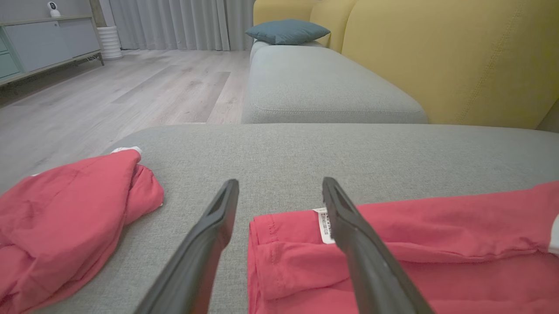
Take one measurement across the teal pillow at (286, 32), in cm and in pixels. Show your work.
True size ≈ 65.4 cm
Edges: (245, 32), (329, 32)
Size in pixels = 329 - 245 = 84 px
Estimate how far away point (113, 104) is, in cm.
142.9
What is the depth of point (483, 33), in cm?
50.3
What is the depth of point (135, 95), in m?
1.585
